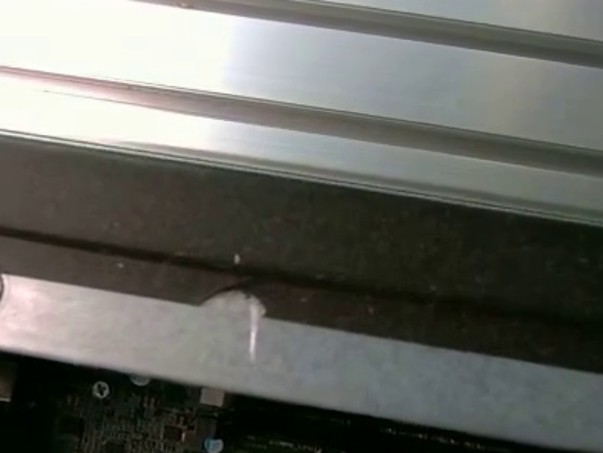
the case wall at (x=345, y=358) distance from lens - 2 in
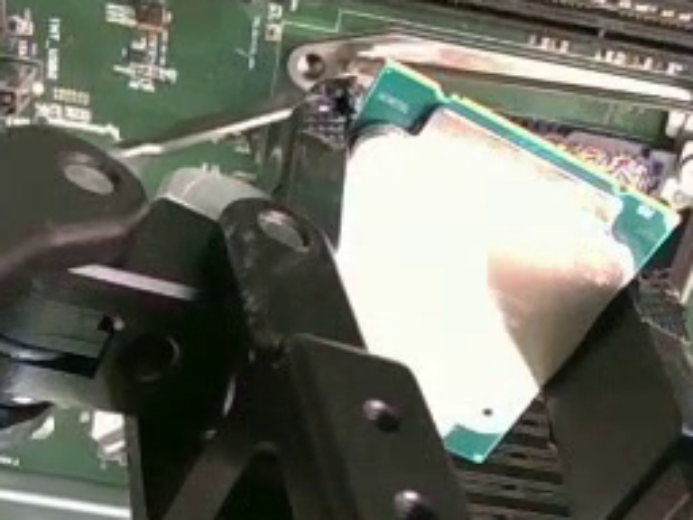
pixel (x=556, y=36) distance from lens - 8 in
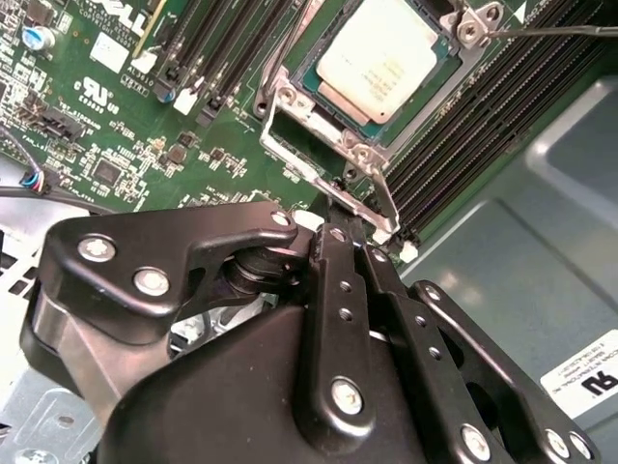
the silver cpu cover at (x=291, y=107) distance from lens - 7 in
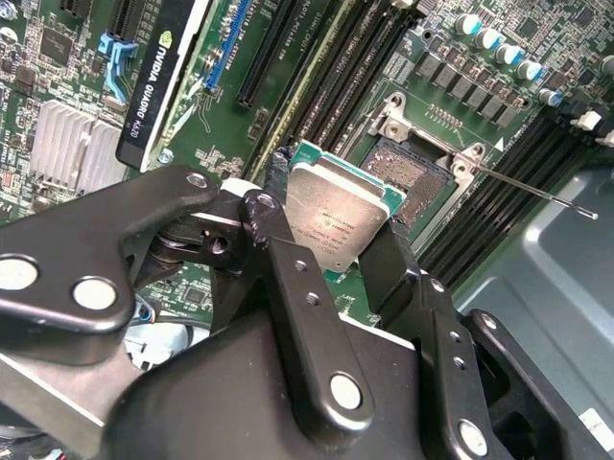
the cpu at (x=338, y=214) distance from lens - 6 in
